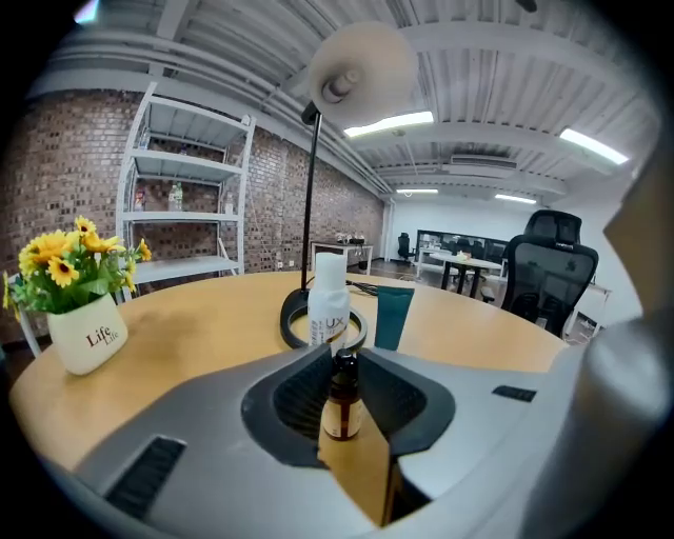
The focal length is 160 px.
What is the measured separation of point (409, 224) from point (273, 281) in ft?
18.03

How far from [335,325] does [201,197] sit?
6.955 ft

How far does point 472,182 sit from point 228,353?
18.810 ft

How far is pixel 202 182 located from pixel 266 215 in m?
0.96

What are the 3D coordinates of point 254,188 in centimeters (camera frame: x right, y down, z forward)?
(-116.1, -102.8, 188.7)

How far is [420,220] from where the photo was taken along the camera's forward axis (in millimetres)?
4890

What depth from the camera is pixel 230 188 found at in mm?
1623

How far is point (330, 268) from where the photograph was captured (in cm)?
13.2

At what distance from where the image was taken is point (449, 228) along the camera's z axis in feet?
14.63

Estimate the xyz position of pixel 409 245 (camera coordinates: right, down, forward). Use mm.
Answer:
(2345, -639, 5129)

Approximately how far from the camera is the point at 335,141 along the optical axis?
98.00 inches

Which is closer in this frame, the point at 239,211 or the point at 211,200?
the point at 239,211

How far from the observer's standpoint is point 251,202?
6.217 ft

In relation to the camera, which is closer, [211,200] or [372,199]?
[211,200]

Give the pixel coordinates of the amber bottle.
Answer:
(341, 405)

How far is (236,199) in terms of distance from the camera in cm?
172.0

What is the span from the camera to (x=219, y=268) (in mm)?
1201

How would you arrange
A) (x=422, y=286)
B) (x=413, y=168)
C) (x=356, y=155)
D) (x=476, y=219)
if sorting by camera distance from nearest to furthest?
(x=422, y=286) → (x=356, y=155) → (x=413, y=168) → (x=476, y=219)
